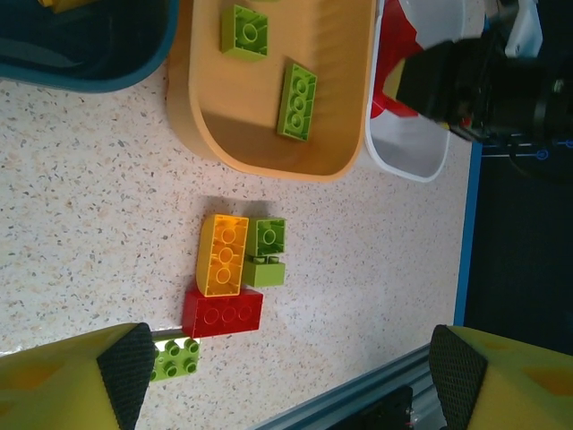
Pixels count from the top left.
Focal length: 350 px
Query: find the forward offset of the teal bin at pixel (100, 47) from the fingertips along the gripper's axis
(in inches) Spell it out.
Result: Seven inches
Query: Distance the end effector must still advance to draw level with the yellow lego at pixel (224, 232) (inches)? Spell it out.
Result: Seven inches
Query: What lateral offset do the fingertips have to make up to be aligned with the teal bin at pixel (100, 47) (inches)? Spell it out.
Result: Left five inches
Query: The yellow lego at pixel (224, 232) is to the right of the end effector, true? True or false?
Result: False
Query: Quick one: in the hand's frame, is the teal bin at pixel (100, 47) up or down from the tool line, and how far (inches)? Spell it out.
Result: Up three inches
